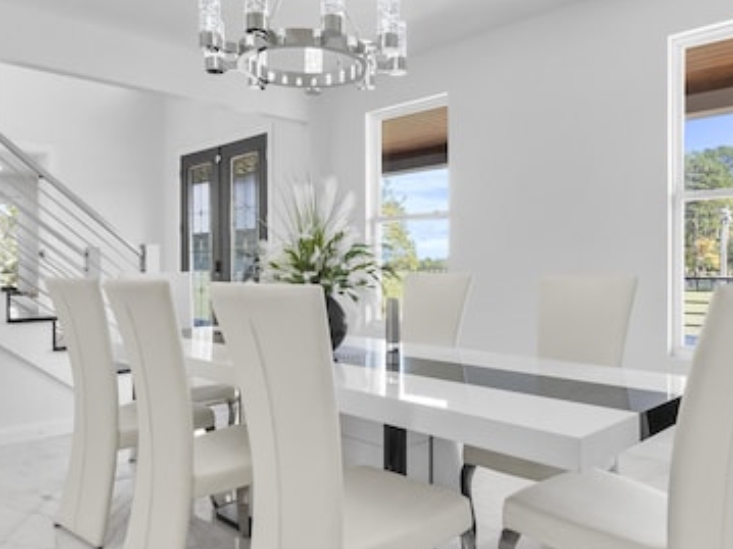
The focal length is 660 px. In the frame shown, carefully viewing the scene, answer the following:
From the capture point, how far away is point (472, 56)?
458 cm

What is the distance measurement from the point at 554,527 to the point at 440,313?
164 centimetres

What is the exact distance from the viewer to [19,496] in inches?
120

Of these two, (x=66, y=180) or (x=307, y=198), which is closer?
(x=307, y=198)

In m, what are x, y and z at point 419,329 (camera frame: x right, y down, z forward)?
(0.26, 0.27, 3.24)

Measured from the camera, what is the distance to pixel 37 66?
4.07 metres

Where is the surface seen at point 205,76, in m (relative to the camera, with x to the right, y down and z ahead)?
(-1.19, -1.46, 4.86)

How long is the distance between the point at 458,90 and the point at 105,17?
7.80 feet

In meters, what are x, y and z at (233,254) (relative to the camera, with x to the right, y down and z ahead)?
(-1.38, -0.21, 6.83)

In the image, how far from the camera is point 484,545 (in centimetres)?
254

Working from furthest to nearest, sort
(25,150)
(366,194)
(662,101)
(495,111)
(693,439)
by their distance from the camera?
(25,150)
(366,194)
(495,111)
(662,101)
(693,439)

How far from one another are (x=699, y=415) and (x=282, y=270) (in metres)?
1.50

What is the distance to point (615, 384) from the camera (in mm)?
1947

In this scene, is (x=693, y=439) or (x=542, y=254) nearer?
(x=693, y=439)

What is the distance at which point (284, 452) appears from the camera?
1.45 meters

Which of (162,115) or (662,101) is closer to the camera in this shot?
(662,101)

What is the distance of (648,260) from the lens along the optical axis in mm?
3728

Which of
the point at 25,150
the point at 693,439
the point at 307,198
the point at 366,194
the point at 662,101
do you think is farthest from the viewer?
the point at 25,150

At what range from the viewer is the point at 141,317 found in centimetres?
197

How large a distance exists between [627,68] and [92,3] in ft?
10.4

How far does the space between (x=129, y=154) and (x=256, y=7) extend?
5642 millimetres

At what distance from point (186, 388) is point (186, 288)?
3185 mm

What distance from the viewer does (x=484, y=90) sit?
14.8ft
